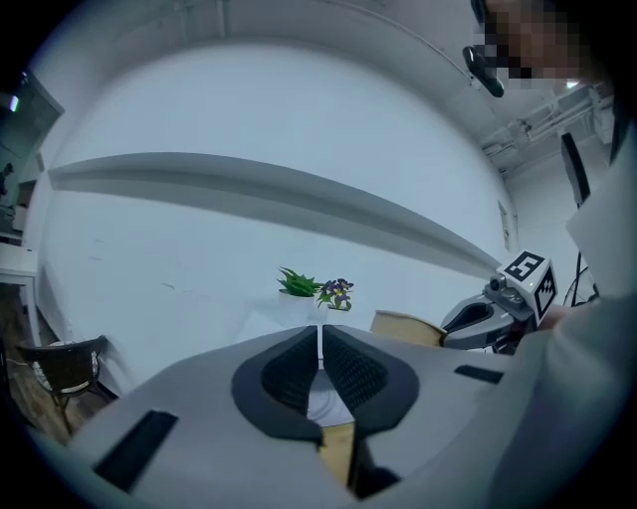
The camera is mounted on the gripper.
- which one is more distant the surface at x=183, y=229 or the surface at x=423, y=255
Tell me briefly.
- The surface at x=423, y=255.
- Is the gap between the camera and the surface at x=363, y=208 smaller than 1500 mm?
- yes
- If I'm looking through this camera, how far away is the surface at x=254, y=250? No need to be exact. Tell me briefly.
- Somewhere near 558 mm.
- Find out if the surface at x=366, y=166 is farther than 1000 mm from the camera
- no
